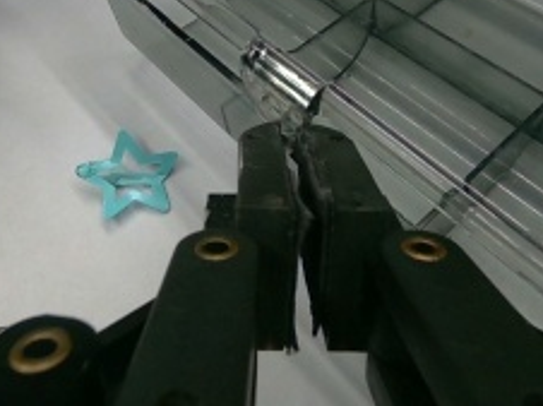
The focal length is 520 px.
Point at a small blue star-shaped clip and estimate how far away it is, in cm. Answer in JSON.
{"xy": [133, 186], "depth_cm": 15.9}
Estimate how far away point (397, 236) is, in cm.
6.9
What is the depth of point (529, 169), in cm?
14.7
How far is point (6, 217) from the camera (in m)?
0.16
